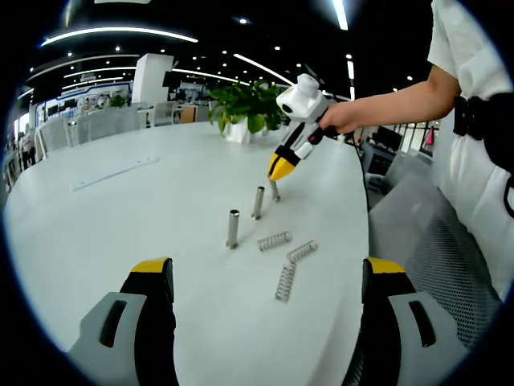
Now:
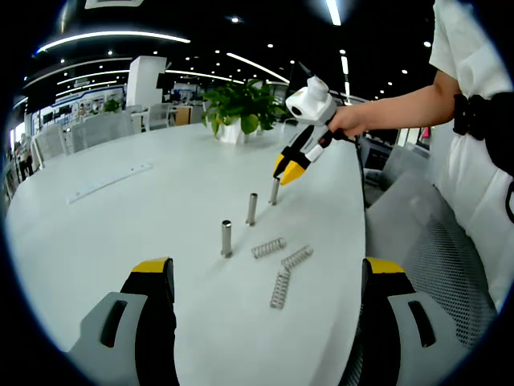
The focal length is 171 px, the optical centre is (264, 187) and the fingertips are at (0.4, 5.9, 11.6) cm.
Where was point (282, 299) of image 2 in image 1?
[287, 291]
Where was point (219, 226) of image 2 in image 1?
[226, 215]
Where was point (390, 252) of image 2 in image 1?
[393, 252]
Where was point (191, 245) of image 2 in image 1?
[196, 237]
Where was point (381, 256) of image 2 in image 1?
[383, 256]
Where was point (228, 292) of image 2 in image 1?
[233, 283]
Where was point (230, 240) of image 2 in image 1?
[236, 231]
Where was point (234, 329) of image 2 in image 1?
[238, 321]
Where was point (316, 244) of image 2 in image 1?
[321, 240]
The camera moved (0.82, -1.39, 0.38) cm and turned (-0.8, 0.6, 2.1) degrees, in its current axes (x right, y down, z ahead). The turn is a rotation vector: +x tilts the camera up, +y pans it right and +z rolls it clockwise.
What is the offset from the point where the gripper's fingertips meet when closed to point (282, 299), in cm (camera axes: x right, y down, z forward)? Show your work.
Match in image 1: (287, 291)
Lens distortion: too large to triangulate
Depth ≈ 17.0 cm
Right of the camera ≈ 2.2 cm
Down from the camera ≈ 13.2 cm
From the fingertips = (right, down, depth) - fingertips = (2.2, 13.2, 17.0) - (0.4, 5.9, 11.6) = (1.8, 7.3, 5.4) cm
Is that point where the fingertips would close? no
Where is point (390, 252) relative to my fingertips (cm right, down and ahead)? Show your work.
Match in image 1: (393, 252)
Lens distortion: too large to triangulate
Depth ≈ 22.3 cm
Right of the camera ≈ 22.3 cm
Down from the camera ≈ 11.3 cm
From the fingertips = (right, down, depth) - fingertips = (22.3, 11.3, 22.3) - (0.4, 5.9, 11.6) = (21.9, 5.4, 10.7) cm
Is that point where the fingertips would close? no
